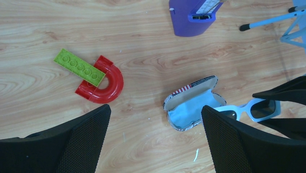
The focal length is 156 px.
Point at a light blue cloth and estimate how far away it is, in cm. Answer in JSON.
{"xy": [188, 108], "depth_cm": 39.5}
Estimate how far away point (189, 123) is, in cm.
36.3
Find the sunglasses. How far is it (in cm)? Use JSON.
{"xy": [253, 108], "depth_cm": 26.9}
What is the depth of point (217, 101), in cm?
41.7
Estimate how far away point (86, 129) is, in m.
0.10
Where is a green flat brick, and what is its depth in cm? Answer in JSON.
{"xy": [79, 67], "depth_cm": 31.5}
